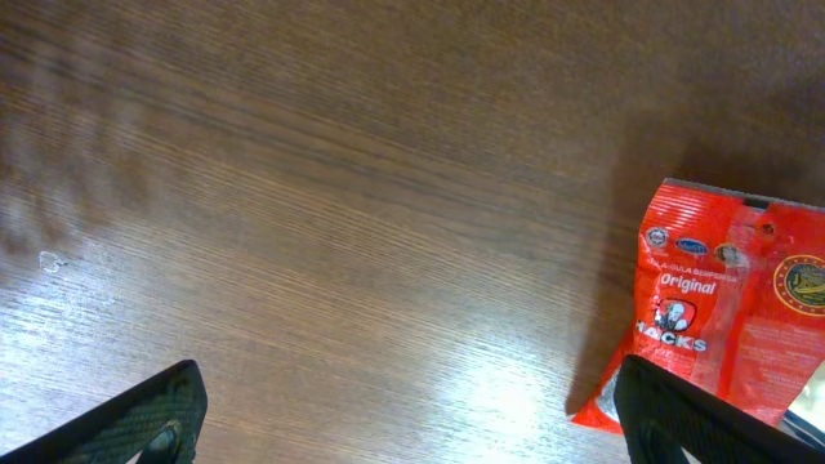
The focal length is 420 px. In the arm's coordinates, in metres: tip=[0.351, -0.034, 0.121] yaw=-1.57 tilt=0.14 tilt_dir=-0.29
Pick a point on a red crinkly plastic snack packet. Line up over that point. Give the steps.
Red crinkly plastic snack packet: at (728, 291)
Going straight down, the gripper lands at: (402, 218)
Gap right in the picture ≈ 0.153 m
Gap up in the picture ≈ -0.024 m
Picture right, in the arm's axes = (cos(yaw), sin(yaw)) = (cos(-1.57), sin(-1.57)) = (0.001, -1.000)
Picture up, in the arm's axes = (-sin(yaw), cos(yaw)) = (1.000, 0.001)
Move = gap right · picture right + gap up · picture up = 0.153 · (0.001, -1.000) + (-0.024) · (1.000, 0.001) = (-0.024, -0.153) m
New position = tip + move = (0.351, -0.034) + (-0.024, -0.153) = (0.327, -0.187) m
Distance to move = √((-0.024)² + (-0.153)²) = 0.155 m
Lined up before moving (within 0.02 m)? 0.155 ≥ 0.02, so no
